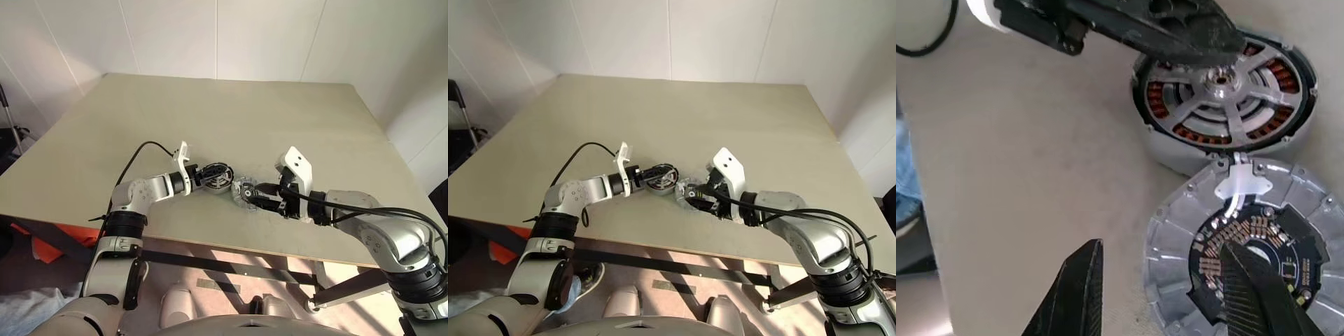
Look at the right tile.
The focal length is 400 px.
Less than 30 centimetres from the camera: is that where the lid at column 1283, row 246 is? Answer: Yes.
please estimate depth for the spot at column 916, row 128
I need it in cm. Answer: I'd say 25.1 centimetres.
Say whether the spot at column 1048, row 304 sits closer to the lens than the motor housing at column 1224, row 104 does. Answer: Yes.
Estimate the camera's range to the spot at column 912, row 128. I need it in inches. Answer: Maybe 9.9 inches.
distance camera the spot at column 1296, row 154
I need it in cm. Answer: Looks like 19.7 centimetres.
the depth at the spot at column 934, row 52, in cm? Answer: Approximately 28.6 centimetres.
